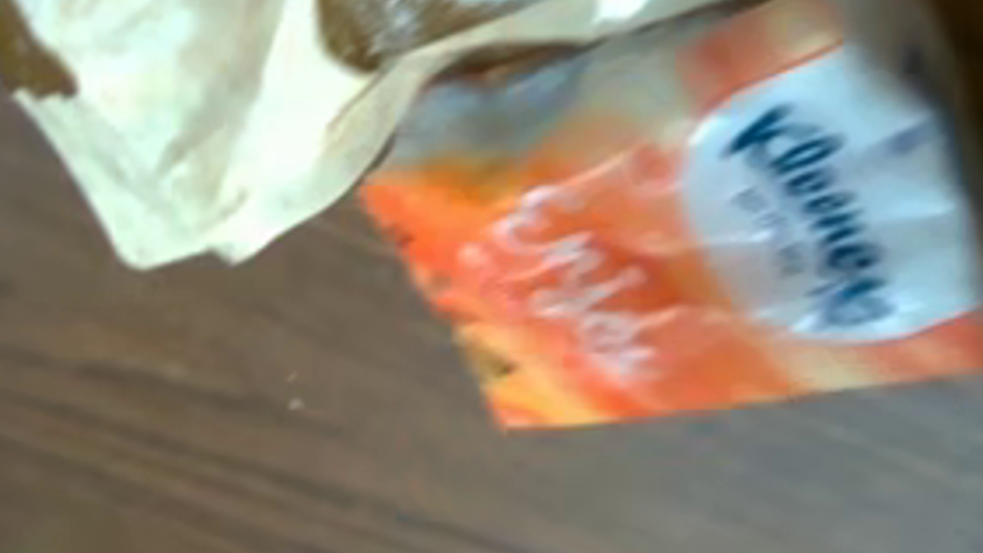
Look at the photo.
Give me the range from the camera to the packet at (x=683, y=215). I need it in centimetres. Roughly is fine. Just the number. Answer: 13
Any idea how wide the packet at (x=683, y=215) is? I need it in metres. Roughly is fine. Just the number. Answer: 0.05
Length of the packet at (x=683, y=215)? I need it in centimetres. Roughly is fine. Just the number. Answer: 7
